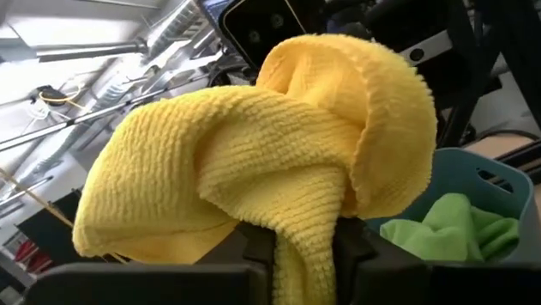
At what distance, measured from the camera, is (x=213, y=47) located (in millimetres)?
5319

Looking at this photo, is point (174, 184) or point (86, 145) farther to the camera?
point (86, 145)

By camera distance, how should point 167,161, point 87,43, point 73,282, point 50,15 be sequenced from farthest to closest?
point 87,43 > point 50,15 > point 167,161 > point 73,282

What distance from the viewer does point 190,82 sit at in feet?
17.741

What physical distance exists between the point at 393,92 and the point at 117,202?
0.089 m

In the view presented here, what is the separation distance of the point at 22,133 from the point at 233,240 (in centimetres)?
517.2

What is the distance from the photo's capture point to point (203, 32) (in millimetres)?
5156

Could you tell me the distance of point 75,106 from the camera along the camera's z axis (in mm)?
4406

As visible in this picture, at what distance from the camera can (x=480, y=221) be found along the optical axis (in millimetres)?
336

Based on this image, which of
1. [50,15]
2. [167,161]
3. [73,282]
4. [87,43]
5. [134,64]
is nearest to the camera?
[73,282]

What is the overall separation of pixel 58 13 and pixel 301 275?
13.909ft

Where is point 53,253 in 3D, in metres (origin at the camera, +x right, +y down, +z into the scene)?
(-2.670, 1.245, 3.382)

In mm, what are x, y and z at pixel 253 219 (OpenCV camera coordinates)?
(-5, 18, 76)

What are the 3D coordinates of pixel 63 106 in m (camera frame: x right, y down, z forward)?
(-3.177, -0.696, 4.235)

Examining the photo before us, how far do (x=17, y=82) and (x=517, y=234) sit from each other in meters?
4.701

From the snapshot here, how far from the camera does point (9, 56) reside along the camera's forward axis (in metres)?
2.717

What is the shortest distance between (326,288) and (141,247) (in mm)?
66

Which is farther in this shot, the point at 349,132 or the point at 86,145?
the point at 86,145

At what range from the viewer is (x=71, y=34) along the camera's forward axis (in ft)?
11.555

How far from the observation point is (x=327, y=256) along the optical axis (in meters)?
0.072

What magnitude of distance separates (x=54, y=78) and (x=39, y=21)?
3.265 feet

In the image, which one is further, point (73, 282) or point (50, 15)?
point (50, 15)

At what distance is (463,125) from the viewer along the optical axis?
0.375m
